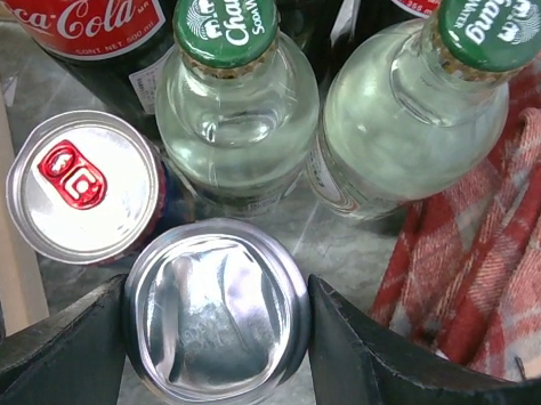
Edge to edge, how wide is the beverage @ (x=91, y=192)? around 5.2 cm
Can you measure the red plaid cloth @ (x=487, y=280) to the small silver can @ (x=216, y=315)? around 17.0 cm
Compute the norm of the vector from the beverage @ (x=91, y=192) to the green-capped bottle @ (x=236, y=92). around 5.7 cm
